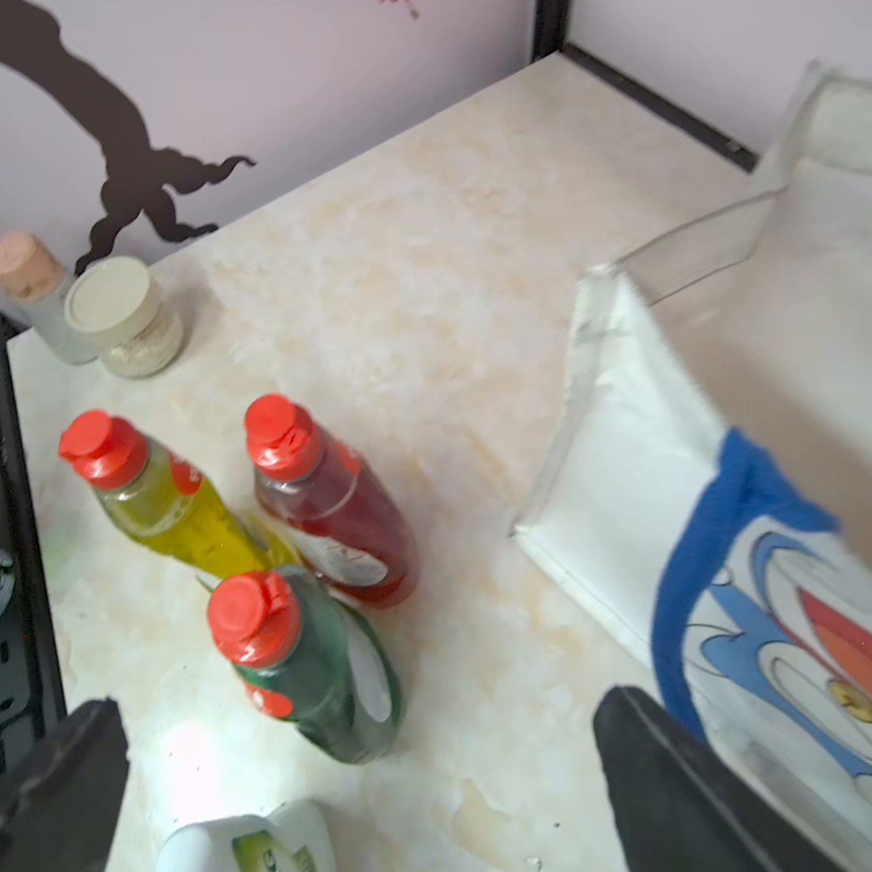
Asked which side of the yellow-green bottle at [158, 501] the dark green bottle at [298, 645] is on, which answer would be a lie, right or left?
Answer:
Left
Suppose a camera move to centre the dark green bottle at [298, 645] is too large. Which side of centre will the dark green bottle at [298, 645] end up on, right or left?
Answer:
Right
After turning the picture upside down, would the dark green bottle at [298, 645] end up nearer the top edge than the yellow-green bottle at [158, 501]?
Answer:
Yes
